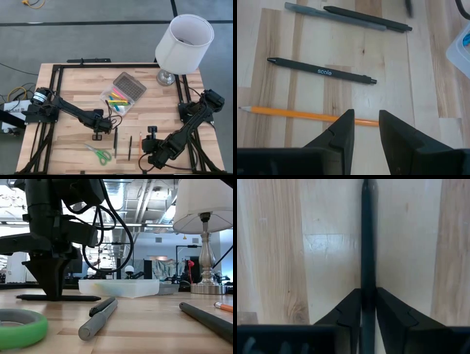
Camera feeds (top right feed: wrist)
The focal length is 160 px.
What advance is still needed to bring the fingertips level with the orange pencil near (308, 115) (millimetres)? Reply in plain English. The forward offset of the orange pencil near (308, 115) from the gripper's fingertips along the gripper's axis is 74 millimetres.
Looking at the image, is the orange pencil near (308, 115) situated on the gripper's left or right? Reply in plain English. The orange pencil near (308, 115) lies to the gripper's left.
